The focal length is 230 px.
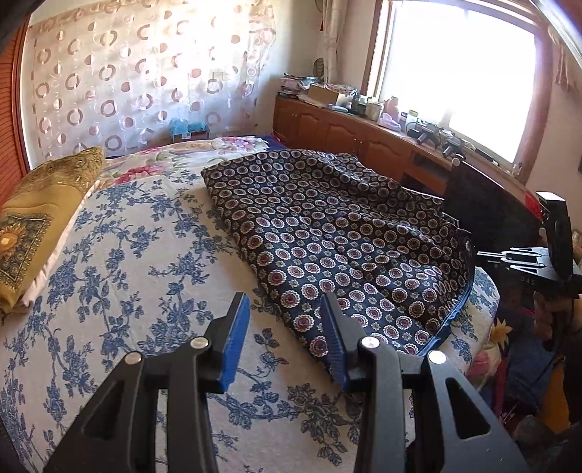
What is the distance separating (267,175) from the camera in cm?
33.0

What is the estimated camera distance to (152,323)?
6.11 inches

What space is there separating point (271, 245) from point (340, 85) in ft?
6.631

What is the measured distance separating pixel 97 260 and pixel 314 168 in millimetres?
338

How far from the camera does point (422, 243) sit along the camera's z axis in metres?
0.253

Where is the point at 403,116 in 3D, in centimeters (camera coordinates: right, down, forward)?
(81.3, -86.9, 134.4)

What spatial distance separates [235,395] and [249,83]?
7.260ft

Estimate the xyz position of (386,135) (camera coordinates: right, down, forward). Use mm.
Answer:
(592, -620, 1227)

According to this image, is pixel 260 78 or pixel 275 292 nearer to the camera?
pixel 275 292

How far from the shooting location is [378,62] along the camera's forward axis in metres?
1.427

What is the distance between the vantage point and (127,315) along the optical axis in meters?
0.153

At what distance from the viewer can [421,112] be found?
4.466 feet

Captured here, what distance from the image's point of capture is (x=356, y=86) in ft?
5.425

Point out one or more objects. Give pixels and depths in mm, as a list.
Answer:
- blue-floral quilted bed (132, 276): 185 mm

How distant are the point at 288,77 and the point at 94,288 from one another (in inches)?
88.18

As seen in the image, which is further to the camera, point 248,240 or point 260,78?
point 260,78

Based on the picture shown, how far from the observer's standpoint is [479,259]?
9.06 inches

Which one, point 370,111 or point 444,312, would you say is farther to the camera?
point 370,111
